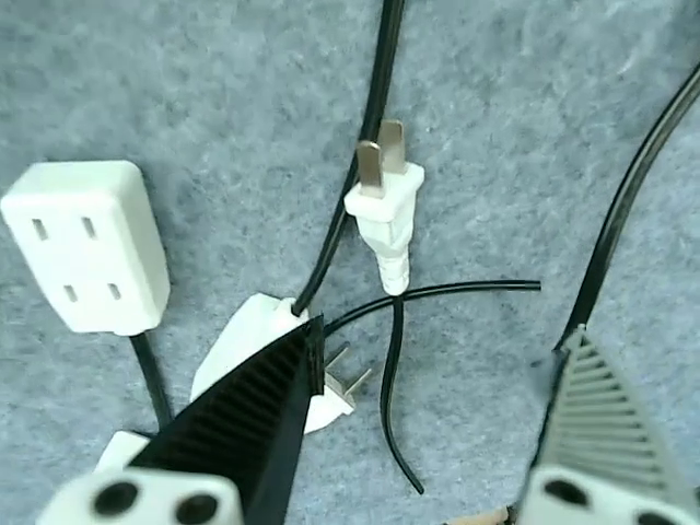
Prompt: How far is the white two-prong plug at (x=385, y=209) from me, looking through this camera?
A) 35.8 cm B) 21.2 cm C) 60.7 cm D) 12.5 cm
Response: D) 12.5 cm

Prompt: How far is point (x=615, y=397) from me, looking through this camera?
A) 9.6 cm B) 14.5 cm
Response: A) 9.6 cm

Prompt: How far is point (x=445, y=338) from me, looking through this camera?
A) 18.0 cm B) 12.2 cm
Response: A) 18.0 cm

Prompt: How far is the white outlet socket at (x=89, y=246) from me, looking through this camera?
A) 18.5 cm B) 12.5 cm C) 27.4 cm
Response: B) 12.5 cm

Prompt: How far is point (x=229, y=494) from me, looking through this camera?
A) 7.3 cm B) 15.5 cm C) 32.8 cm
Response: A) 7.3 cm

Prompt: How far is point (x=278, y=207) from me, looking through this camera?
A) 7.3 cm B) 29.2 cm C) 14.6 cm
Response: C) 14.6 cm

